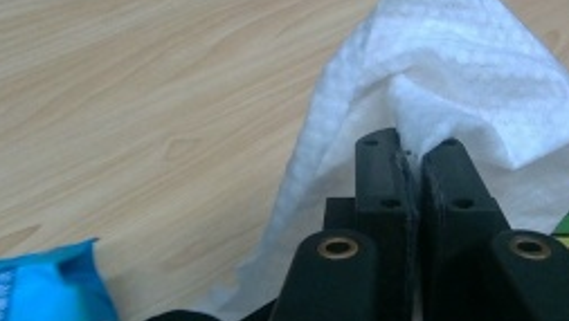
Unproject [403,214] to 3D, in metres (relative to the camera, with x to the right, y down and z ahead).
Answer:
(0.019, 0.009, 0.076)

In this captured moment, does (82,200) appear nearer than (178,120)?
Yes

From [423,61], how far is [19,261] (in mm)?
136

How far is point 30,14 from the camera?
34.0 centimetres

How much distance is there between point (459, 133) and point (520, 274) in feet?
0.143

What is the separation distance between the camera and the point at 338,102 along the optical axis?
0.121 m

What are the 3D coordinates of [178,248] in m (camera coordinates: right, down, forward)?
(-0.047, 0.040, 0.234)

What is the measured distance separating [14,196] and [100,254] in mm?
56

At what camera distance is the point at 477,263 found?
0.237 ft

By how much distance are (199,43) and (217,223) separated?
0.134m

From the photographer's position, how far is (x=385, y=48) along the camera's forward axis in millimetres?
119

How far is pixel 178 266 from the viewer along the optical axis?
228mm

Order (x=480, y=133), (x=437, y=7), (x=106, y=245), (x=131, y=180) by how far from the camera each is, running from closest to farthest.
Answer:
(x=480, y=133) → (x=437, y=7) → (x=106, y=245) → (x=131, y=180)

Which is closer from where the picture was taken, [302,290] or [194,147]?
[302,290]

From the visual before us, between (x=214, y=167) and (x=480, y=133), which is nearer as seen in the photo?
(x=480, y=133)

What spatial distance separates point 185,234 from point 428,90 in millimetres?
159

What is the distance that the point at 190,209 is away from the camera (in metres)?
0.246

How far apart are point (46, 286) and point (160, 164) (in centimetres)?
11.0

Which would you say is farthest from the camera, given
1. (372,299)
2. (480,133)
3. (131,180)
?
(131,180)

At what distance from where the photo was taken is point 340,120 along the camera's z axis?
120mm

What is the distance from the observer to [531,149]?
0.096 m

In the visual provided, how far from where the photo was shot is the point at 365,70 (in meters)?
0.118

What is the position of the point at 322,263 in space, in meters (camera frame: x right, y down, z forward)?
(0.005, 0.014, 0.068)
